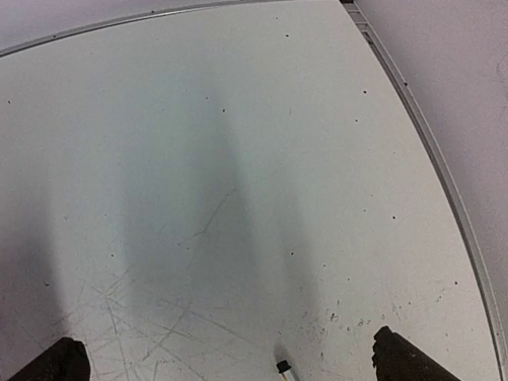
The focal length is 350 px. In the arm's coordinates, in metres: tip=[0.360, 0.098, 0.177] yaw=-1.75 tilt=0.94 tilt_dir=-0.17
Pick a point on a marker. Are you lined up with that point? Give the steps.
Marker: pixel (283, 366)
Where the gripper would land if it went straight down: (234, 354)
Error right in the image ≈ 0.039 m
Error up in the image ≈ -0.011 m
Image right, in the arm's axes = (cos(yaw), sin(yaw)) = (cos(-1.75), sin(-1.75)) = (-0.178, -0.984)
Image up, in the arm's axes = (-sin(yaw), cos(yaw)) = (0.984, -0.178)
Move = error right × image right + error up × image up = 0.039 × (-0.178, -0.984) + (-0.011) × (0.984, -0.178) = (-0.018, -0.036) m
New position = tip + move = (0.360, 0.098) + (-0.018, -0.036) = (0.342, 0.062) m
Length of the move = √((-0.018)² + (-0.036)²) = 0.040 m
Lined up (within 0.02 m)? 0.040 ≥ 0.02, so no
